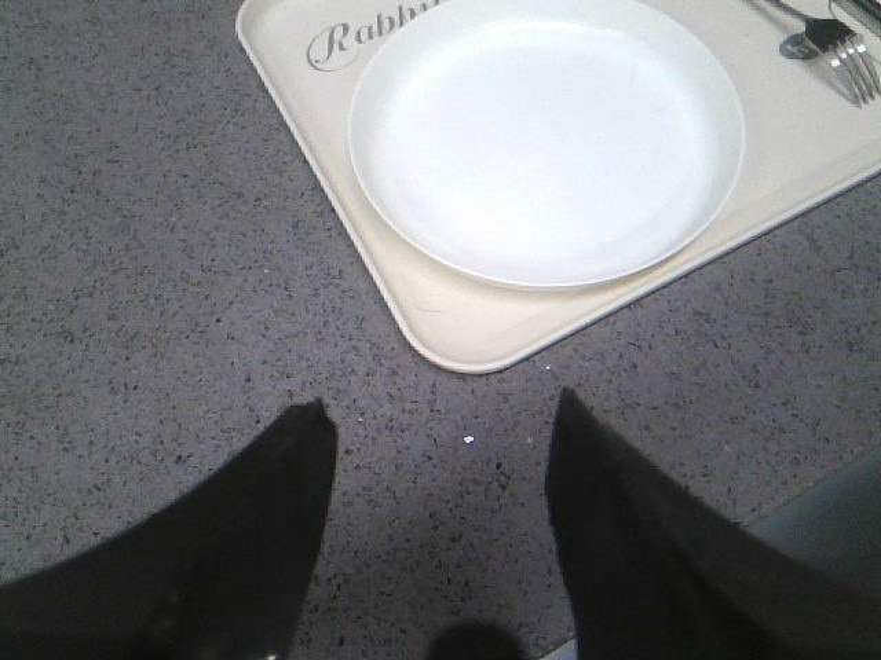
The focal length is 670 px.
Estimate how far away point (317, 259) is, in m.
0.32
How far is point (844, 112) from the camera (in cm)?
33.5
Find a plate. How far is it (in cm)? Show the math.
Position in the image: (545, 143)
Opposite edges: (348, 144), (744, 144)
Size in the image = 744 - 348 = 396 px
Actual size ~ 18.3 cm
Depth = focal length * actual size / size in the image = 670 * 18.3 / 396 = 31.0 cm
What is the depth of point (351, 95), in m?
0.36
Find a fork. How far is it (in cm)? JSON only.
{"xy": [843, 47], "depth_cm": 34.2}
